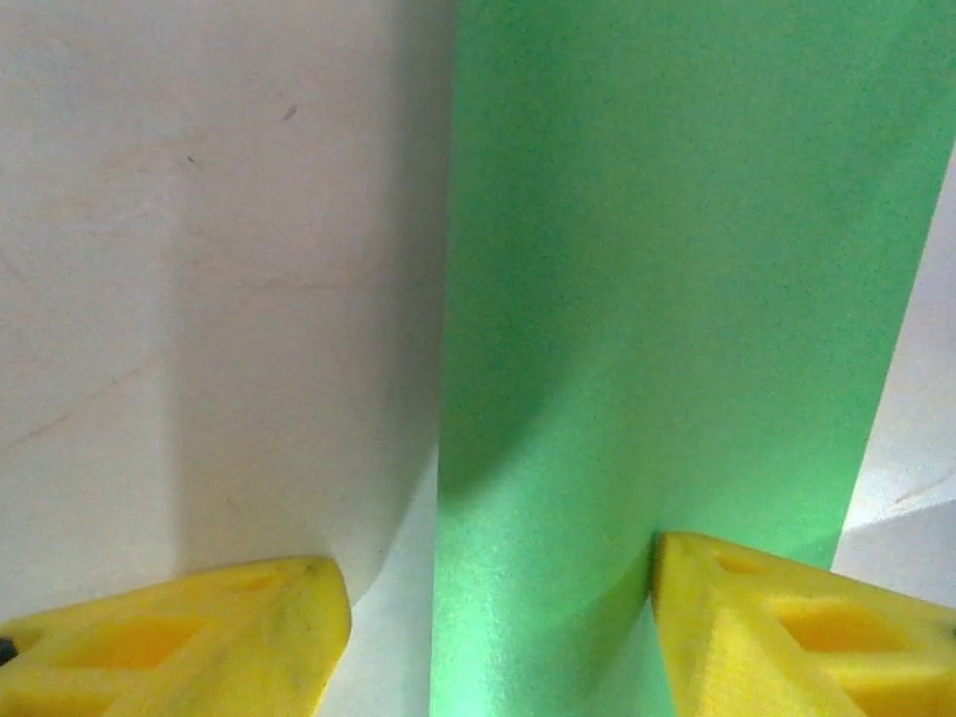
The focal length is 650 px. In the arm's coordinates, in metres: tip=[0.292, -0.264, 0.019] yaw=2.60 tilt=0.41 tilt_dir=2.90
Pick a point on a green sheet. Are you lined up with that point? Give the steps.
Green sheet: pixel (707, 119)
Going straight down, the gripper lands at: (479, 566)
Gap right in the picture ≈ 0.028 m
Gap up in the picture ≈ 0.061 m
Picture right, in the arm's axes = (cos(yaw), sin(yaw)) = (cos(2.60), sin(2.60)) = (-0.857, 0.516)
Picture up, in the arm's axes = (-sin(yaw), cos(yaw)) = (-0.516, -0.857)
Move = gap right × picture right + gap up × picture up = 0.028 × (-0.857, 0.516) + 0.061 × (-0.516, -0.857) = (-0.055, -0.038) m
New position = tip + move = (0.292, -0.264) + (-0.055, -0.038) = (0.237, -0.302) m
Length of the move = √((-0.055)² + (-0.038)²) = 0.067 m
Lined up (within 0.02 m)? 0.067 ≥ 0.02, so no
